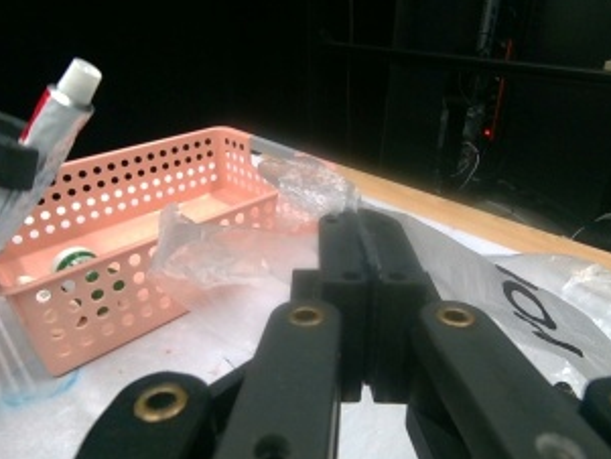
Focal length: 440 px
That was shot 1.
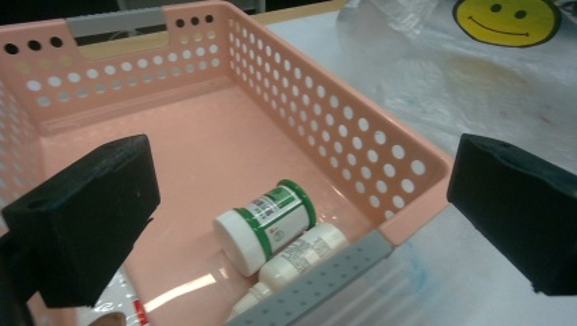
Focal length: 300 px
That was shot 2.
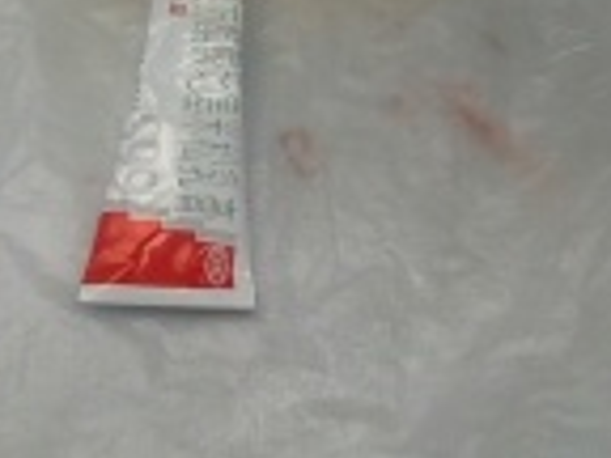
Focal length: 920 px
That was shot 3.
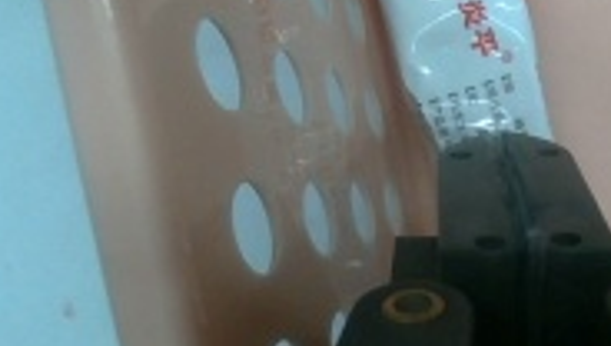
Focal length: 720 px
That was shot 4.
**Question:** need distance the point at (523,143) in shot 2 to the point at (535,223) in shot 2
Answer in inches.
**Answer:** 11.9 inches

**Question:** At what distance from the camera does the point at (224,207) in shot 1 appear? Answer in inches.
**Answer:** 21.0 inches

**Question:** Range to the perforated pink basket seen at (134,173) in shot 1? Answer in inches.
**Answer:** 19.7 inches

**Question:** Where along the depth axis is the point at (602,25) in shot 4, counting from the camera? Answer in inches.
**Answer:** 4.8 inches

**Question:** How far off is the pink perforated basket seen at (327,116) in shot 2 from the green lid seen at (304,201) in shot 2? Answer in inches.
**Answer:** 2.8 inches

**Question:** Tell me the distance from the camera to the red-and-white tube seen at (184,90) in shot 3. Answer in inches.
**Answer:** 8.2 inches

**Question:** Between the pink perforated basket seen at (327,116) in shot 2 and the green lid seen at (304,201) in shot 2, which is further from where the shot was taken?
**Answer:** the pink perforated basket

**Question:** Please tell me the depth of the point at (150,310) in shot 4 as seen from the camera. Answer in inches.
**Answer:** 2.3 inches

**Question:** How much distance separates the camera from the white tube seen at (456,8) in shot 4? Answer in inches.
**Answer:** 4.6 inches

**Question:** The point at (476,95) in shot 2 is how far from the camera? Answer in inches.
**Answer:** 14.0 inches

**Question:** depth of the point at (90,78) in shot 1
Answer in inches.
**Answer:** 8.4 inches

